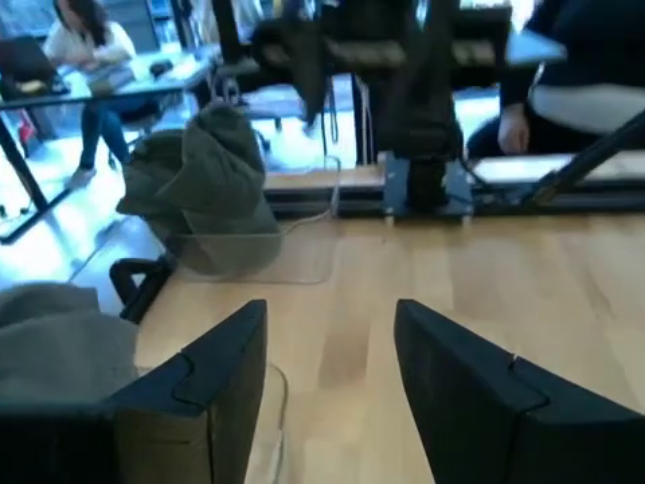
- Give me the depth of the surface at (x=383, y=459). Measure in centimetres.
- 37.8 centimetres
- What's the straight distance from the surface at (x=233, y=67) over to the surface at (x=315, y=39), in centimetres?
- 74.2 centimetres
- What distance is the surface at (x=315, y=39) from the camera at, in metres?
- 0.330 metres
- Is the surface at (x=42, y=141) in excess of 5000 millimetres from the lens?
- No
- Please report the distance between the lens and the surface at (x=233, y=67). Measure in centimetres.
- 99.7 centimetres
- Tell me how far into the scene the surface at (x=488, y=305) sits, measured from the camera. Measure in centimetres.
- 51.3 centimetres
